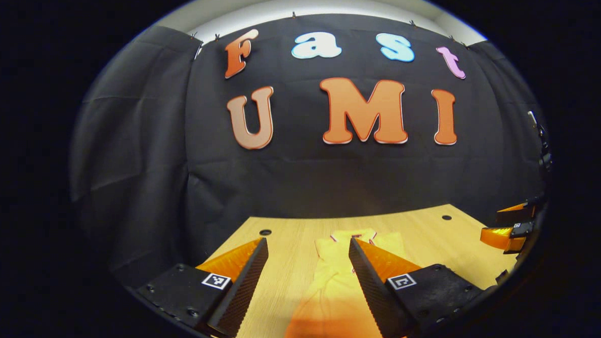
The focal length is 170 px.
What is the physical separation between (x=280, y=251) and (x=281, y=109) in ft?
2.186

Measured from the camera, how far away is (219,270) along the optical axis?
7.6 cm

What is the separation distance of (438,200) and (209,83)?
150.4 cm

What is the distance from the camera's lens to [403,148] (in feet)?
1.984

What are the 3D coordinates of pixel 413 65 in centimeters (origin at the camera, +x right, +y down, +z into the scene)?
(53.5, -57.6, 47.8)

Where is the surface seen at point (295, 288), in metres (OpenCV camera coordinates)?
(-0.018, 0.352, 0.314)

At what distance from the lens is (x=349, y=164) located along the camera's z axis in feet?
2.245

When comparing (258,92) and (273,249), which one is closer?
(273,249)

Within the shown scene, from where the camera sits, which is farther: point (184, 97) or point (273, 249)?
point (184, 97)

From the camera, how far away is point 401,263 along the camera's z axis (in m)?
0.077

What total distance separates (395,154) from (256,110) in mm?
689

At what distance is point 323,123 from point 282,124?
7.32 inches

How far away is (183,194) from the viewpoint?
71.6 centimetres

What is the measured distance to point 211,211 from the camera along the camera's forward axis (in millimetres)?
790

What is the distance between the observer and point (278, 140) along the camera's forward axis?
0.732 metres

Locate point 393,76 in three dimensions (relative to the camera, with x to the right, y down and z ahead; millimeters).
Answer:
(412, -480, 531)

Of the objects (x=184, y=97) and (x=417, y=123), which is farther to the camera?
(x=184, y=97)

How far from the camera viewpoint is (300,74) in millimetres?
634

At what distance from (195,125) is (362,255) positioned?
1050 mm

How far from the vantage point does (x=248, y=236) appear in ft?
2.019

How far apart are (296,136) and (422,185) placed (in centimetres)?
66.4
